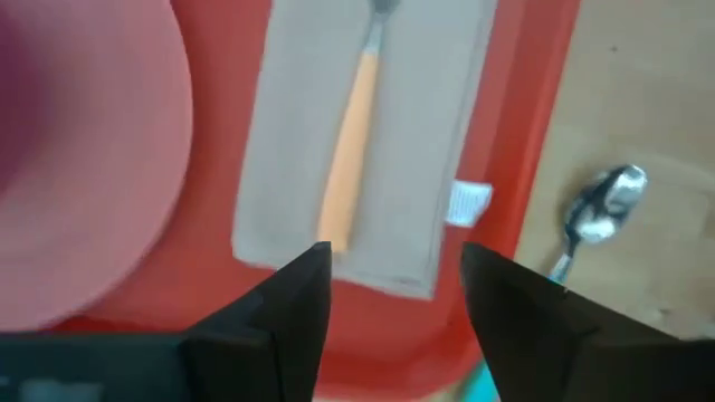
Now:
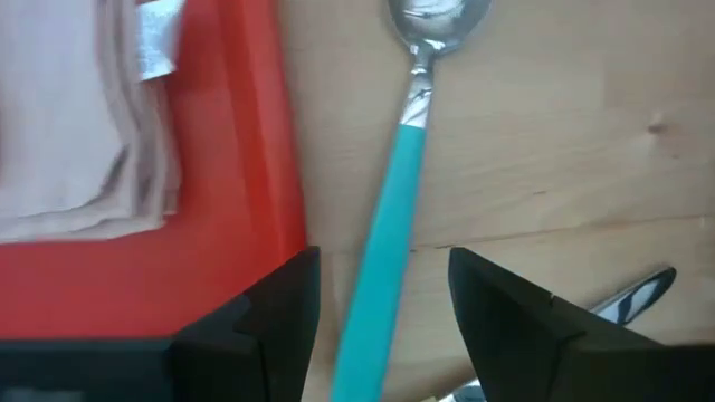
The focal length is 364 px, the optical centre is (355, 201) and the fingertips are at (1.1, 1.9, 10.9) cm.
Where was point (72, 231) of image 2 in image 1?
[380, 286]
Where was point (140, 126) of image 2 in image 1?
[441, 247]
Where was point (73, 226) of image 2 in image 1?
[384, 285]
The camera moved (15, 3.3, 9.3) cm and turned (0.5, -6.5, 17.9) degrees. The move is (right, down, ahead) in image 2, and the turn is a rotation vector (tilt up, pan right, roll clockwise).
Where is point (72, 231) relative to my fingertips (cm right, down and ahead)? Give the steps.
Same point in image 1: (380, 286)
Lens distortion: small
With the camera's turn undone = (380, 286) rotated by (-0.5, 6.5, -17.9) degrees = (448, 272)
Shift in x = 448 - 72 = 376 px
Pixels from centre = 448 - 355 = 93 px
Depth = (focal length * move right - pixels from centre * move ahead) / shift = (364 * 15 - 93 * 9.3) / 376 = (5460 - 864.9) / 376 = 4595.1 / 376 = 12.2 cm
Right of the camera = (x - centre x) * depth / focal length = (72 - 355) * 12.2 / 364 = -9.5 cm
Down from the camera = (y - centre y) * depth / focal length = (231 - 201) * 12.2 / 364 = 1.0 cm
Offset = (right, down, depth) - fingertips = (-9.5, 1.0, 12.2) - (1.1, 1.9, 10.9) = (-10.6, -0.9, 1.3) cm
Would closing now pinch that exact spot? no
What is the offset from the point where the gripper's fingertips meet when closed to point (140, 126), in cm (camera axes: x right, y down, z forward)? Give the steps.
Same point in image 1: (441, 247)
Lens distortion: small
With the camera's turn undone = (441, 247) rotated by (-0.5, 6.5, -17.9) degrees = (496, 216)
Shift in x = 496 - 140 = 356 px
Pixels from centre = 496 - 355 = 141 px
Depth = (focal length * move right - pixels from centre * move ahead) / shift = (364 * 15 - 141 * 9.3) / 356 = (5460 - 1311.3) / 356 = 4148.7 / 356 = 11.7 cm
Right of the camera = (x - centre x) * depth / focal length = (140 - 355) * 11.7 / 364 = -6.9 cm
Down from the camera = (y - centre y) * depth / focal length = (126 - 201) * 11.7 / 364 = -2.4 cm
Offset = (right, down, depth) - fingertips = (-6.9, -2.4, 11.7) - (1.1, 1.9, 10.9) = (-8.0, -4.3, 0.8) cm
Would closing now pinch that exact spot? no
